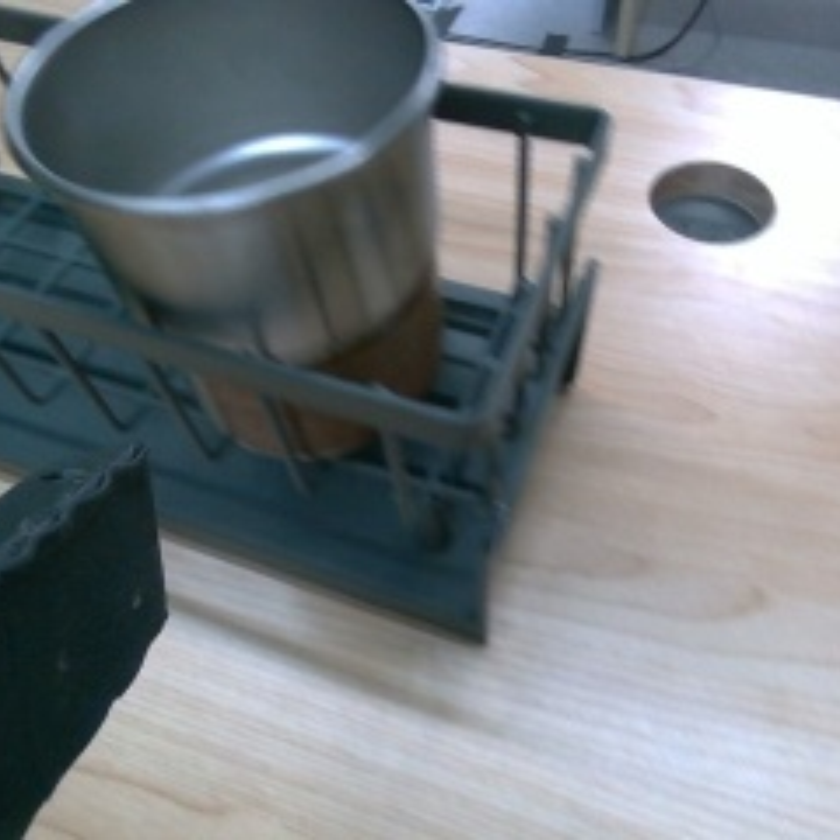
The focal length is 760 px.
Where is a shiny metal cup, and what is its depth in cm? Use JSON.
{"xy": [218, 124], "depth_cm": 17.9}
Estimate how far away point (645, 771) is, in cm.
18.9
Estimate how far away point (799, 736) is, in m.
0.192
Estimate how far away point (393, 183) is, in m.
0.129
